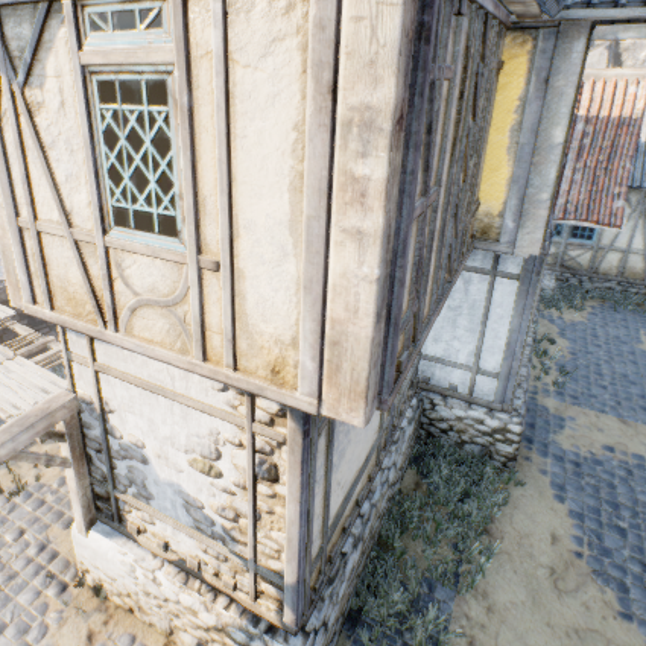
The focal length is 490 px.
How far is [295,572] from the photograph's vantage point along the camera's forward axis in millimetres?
4960

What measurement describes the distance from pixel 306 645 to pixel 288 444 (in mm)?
2450

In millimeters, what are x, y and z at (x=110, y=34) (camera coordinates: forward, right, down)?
(3104, -1516, -2055)

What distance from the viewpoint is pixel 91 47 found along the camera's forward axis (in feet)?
10.5

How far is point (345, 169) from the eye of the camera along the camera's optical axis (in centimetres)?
289

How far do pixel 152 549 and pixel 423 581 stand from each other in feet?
12.0

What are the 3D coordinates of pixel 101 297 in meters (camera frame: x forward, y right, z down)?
(4.29, -2.07, -0.24)

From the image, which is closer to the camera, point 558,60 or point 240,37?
point 240,37

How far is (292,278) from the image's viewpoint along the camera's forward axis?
3368 millimetres

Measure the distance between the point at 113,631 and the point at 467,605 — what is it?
14.8ft

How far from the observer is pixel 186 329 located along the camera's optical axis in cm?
400

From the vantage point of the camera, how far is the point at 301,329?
3471 mm

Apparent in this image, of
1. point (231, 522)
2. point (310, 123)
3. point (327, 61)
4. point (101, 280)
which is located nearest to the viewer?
point (327, 61)

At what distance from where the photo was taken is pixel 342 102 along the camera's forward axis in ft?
8.93

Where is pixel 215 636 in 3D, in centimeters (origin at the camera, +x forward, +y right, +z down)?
(564, -124, 341)

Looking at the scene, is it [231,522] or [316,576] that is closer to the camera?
[231,522]

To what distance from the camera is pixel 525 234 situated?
7.12 meters

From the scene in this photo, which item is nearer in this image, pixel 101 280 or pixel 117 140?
pixel 117 140

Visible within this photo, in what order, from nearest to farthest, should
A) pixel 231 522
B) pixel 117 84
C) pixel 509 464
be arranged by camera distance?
pixel 117 84 < pixel 231 522 < pixel 509 464

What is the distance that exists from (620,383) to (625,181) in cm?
445

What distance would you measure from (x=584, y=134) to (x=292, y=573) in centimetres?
1155

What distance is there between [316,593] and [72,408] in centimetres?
336

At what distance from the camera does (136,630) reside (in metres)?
6.22
